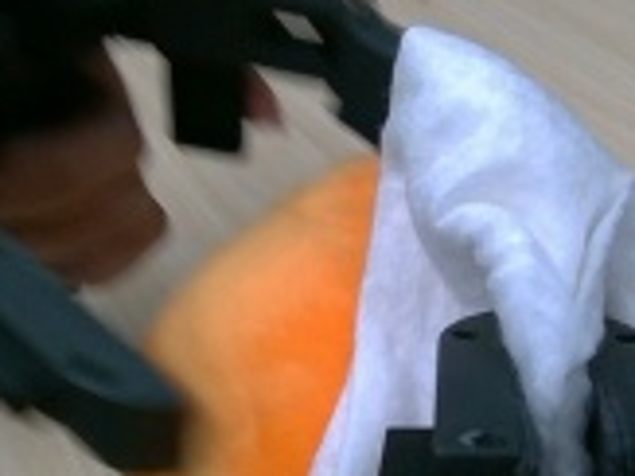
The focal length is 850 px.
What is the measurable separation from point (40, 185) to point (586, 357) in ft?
0.480

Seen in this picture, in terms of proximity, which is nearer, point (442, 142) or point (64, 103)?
point (442, 142)

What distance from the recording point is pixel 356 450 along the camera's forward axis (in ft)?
0.339

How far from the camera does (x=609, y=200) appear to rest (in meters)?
0.110

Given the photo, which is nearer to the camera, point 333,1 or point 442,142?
point 442,142

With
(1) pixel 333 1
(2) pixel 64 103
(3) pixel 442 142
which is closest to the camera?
(3) pixel 442 142

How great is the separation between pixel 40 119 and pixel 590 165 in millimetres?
128

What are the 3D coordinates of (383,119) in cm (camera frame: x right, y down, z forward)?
(1.4, -2.3, 17.2)

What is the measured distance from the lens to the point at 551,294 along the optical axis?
93mm

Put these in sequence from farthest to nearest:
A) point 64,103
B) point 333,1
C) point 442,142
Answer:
point 64,103 → point 333,1 → point 442,142

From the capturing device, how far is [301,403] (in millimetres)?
117

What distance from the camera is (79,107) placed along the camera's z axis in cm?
20.4

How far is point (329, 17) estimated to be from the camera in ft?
0.570

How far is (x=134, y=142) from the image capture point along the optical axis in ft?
0.704

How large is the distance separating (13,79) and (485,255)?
11.7cm

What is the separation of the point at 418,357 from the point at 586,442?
33mm

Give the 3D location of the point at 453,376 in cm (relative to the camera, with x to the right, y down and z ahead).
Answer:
(1.4, 1.4, 8.4)

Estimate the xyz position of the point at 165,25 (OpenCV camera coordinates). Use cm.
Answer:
(-2.9, -4.2, 18.1)

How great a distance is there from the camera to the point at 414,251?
120 mm

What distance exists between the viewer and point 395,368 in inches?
4.38

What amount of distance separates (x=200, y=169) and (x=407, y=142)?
24.9 cm

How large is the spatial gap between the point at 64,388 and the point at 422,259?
2.01 inches
